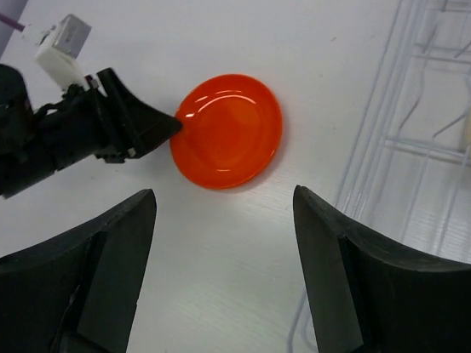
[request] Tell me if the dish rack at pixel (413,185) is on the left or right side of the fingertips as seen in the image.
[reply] Right
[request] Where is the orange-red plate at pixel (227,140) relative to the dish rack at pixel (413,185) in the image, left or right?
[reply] Left
